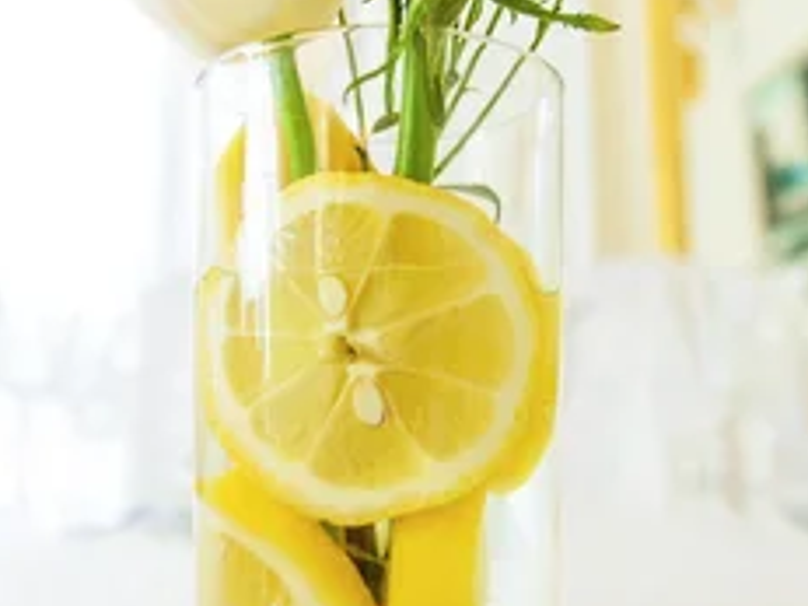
(1) What's the spatial distance between the tall glass vase seen at <379, 506> and the spot at <362, 71>? Round it. Say it as you would aloud.
Solution: eight centimetres
(2) What's the distance to the glass vase rim from the camera position? Round it. Say it as you would aloud.
Solution: twenty-four centimetres
(3) Compute the depth of the tall glass vase in camera coordinates. Round it. Say it as you would aloud.
Solution: twenty-two centimetres
(4) How far is the spot at <365, 509> from me, looking through this camera? Round it. Say it as you would aloud.
Solution: twenty-two centimetres
(5) Tell me if the spot at <288, 22> is nearer to the camera than 40 centimetres.
Solution: yes
(6) I want to know how far the spot at <344, 194> is from the camera. Round it. Say it as you would aloud.
Solution: twenty-three centimetres
